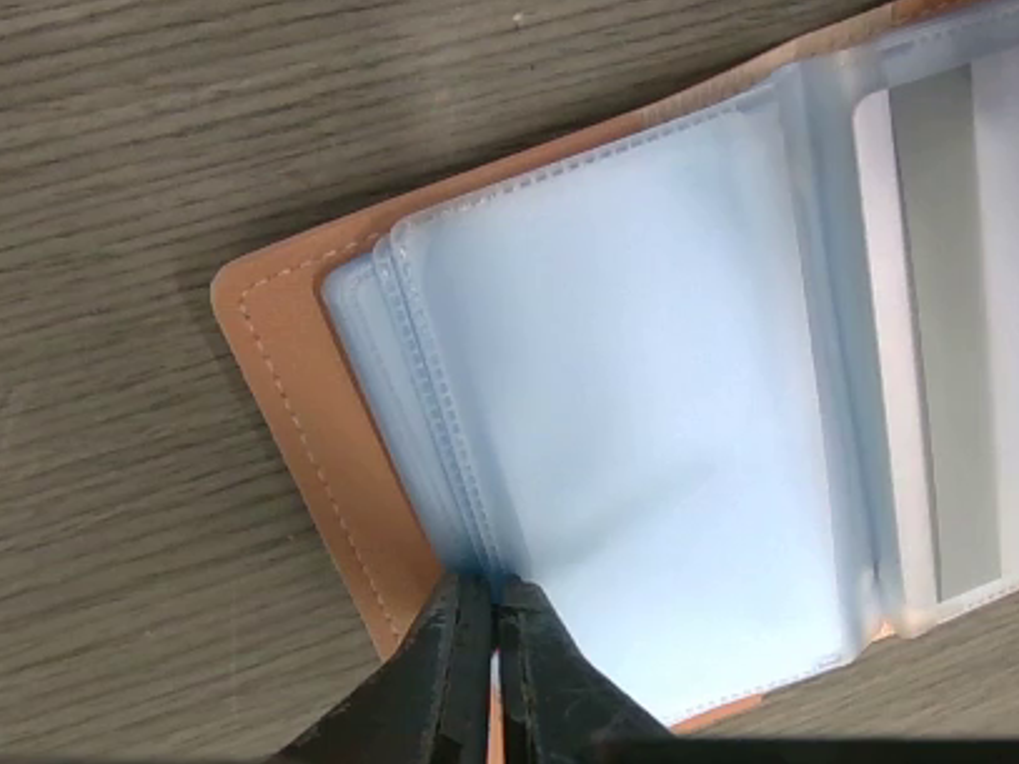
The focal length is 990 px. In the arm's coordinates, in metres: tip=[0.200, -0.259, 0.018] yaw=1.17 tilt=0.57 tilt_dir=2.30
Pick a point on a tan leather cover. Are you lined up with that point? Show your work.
Tan leather cover: pixel (269, 291)
Going straight down, the gripper lands at: (491, 599)
Error right in the image ≈ -0.029 m
Error up in the image ≈ 0.048 m
Image right, in the arm's axes = (cos(yaw), sin(yaw)) = (cos(1.17), sin(1.17)) = (0.390, 0.921)
Image up, in the arm's axes = (-sin(yaw), cos(yaw)) = (-0.921, 0.390)
Move = error right × image right + error up × image up = -0.029 × (0.390, 0.921) + 0.048 × (-0.921, 0.390) = (-0.056, -0.008) m
Goal = tip + move = (0.200, -0.259) + (-0.056, -0.008) = (0.144, -0.267) m
Length of the move = √((-0.056)² + (-0.008)²) = 0.057 m
Lined up (within 0.02 m)? 0.057 ≥ 0.02, so no
